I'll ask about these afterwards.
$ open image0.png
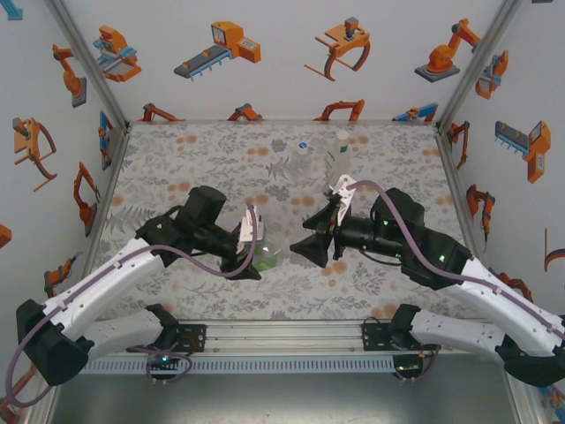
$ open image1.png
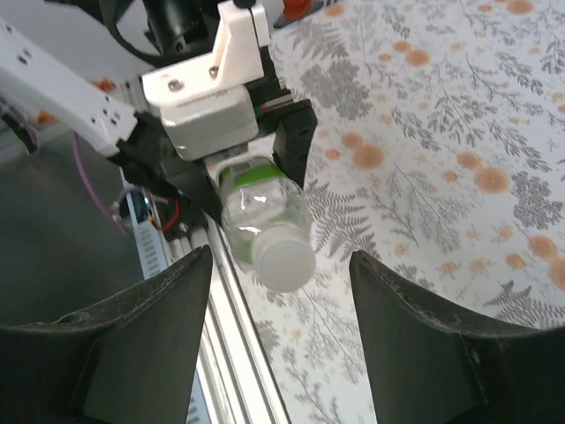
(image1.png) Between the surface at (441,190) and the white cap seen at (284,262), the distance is 15 in.
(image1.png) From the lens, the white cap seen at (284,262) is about 7 in away.
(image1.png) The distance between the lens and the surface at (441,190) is 19 in.
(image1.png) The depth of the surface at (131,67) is 28 in.
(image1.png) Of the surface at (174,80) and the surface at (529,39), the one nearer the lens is the surface at (174,80).
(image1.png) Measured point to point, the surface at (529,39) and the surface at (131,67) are 29 in apart.
